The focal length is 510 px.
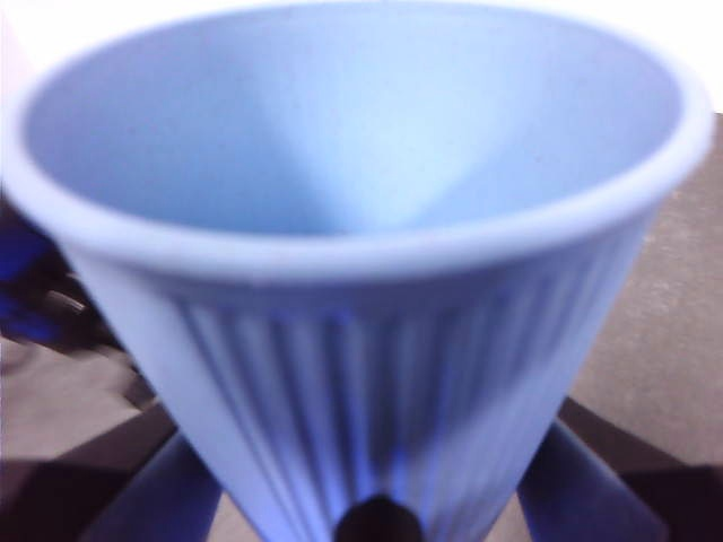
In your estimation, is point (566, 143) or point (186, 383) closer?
point (186, 383)

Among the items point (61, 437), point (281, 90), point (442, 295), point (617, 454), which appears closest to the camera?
point (442, 295)

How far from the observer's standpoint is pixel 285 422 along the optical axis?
63mm

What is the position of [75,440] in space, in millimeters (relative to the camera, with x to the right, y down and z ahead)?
(-236, 138, 409)

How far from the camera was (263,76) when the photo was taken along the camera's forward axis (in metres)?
0.105

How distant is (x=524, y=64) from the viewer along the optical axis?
3.80 inches

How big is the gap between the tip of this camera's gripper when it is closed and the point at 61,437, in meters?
0.389

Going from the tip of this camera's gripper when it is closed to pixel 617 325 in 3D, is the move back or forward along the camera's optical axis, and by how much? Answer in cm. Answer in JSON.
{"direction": "forward", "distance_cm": 30.9}

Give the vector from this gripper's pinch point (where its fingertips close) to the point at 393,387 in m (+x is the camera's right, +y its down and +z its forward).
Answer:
(0.003, -0.012, -0.074)

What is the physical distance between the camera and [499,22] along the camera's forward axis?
0.097 m

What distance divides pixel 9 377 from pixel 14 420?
0.050m

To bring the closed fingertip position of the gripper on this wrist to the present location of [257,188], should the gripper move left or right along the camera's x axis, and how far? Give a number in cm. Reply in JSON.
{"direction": "left", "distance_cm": 2.5}

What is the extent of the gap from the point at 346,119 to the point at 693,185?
1.921ft

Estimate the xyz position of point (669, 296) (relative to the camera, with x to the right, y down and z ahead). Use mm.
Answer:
(268, 24, 460)

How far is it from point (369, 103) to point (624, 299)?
0.423 metres

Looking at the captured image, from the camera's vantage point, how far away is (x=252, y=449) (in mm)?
68

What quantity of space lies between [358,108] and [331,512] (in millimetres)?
80

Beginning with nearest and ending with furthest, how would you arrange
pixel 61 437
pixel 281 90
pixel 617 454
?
pixel 617 454, pixel 281 90, pixel 61 437

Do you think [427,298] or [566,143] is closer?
[427,298]

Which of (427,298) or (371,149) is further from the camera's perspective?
(371,149)

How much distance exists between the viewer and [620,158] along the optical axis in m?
0.077

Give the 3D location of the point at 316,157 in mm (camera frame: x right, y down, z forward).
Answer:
(-12, -26, 116)

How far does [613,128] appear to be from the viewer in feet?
0.262

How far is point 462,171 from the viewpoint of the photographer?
11.2 cm

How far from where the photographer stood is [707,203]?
0.544 m

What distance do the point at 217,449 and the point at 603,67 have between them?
0.083 m

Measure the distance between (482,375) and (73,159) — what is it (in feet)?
0.214
